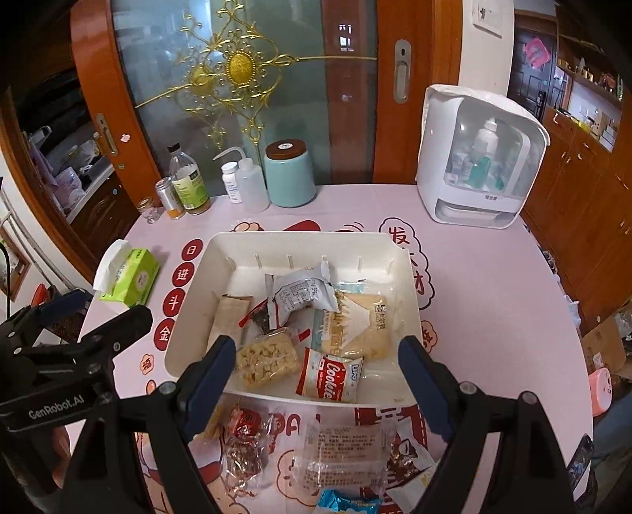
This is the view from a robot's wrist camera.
Is the white bin @ (198, 312) or the surface at (247, 211) the nearer one?
Answer:
white bin @ (198, 312)
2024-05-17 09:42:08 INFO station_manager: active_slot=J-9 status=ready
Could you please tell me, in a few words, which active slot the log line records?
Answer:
Slot J-9
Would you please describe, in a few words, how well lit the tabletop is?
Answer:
Brightly and fairly evenly lit
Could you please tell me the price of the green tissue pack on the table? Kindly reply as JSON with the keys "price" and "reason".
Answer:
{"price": null, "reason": "The price can't be told from the photo."}
The surface at (509, 225) or the surface at (447, 333), which one's closer?
Answer:
surface at (447, 333)
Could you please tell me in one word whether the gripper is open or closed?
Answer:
Open
